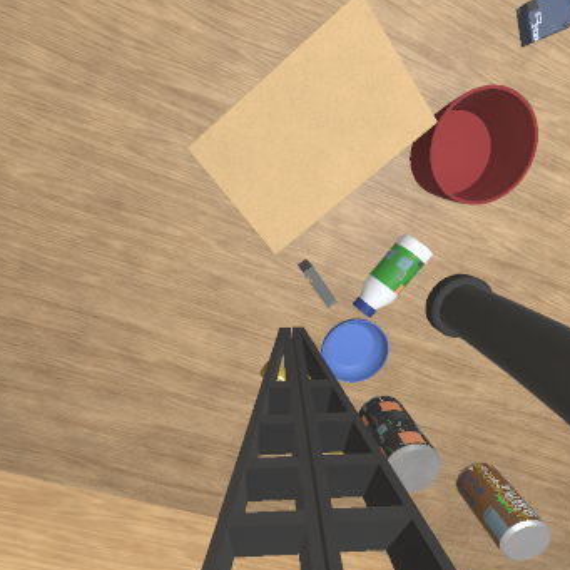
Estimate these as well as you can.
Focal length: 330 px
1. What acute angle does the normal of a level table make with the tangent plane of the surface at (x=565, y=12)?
90 degrees
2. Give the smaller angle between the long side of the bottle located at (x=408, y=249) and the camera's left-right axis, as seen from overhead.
52 degrees
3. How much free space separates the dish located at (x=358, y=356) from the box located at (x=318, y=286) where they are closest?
1.6 inches
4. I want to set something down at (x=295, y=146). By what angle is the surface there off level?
0 degrees
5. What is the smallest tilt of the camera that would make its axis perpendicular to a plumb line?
73 degrees
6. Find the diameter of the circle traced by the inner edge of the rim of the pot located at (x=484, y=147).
4.4 inches
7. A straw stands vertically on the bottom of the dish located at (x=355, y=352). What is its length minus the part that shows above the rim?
0.9 inches
